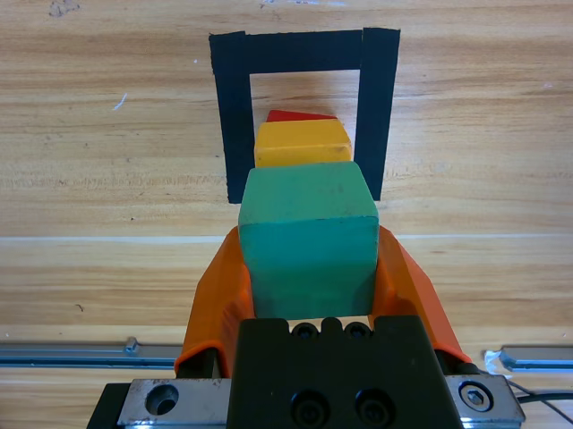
Input: Does the spot at (554,57) or the spot at (37,175) sit farther from the camera?
Output: the spot at (37,175)
Input: Not the pixel distance, the real one: how far is the spot at (225,28) from the spot at (469,326) (inches)?
Output: 11.3 inches
Input: I want to know how far the spot at (469,326) is from the camera. Give it in inches.
Output: 11.5 inches
Input: So which is further, the spot at (409,407) or the spot at (292,185)?
Output: the spot at (292,185)
Input: Seen from the camera, which is farther off, the spot at (546,159) or the spot at (225,28)?
Output: the spot at (546,159)
Input: Kindly provide the distance between the spot at (292,185) and the spot at (554,57). Give it in inches.
Output: 7.0 inches
Input: How much distance lies between the spot at (546,159) and the spot at (409,407), point to point (inches)?
Output: 8.8 inches
